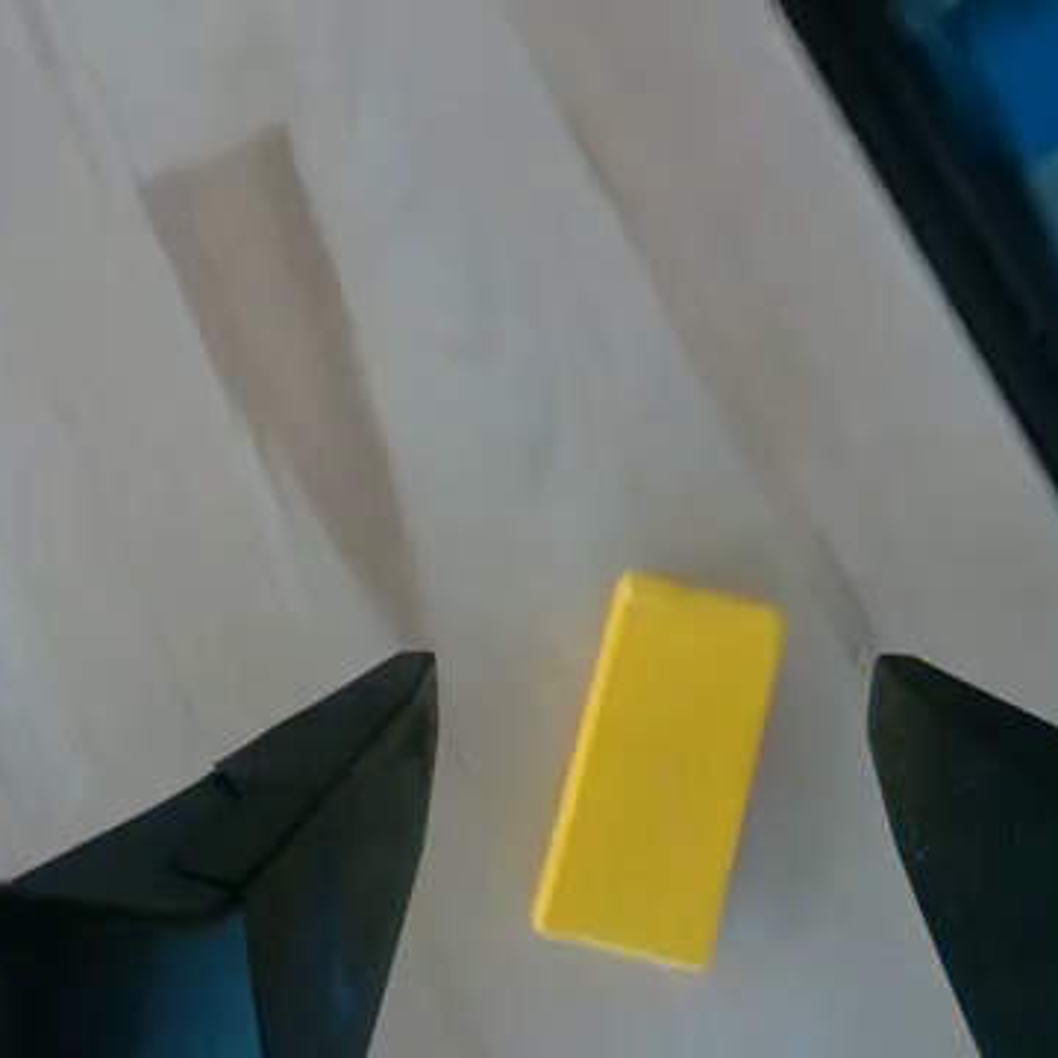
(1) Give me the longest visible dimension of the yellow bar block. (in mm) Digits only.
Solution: 60
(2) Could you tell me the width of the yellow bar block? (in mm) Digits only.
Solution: 29
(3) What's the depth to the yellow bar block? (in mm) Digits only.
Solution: 155
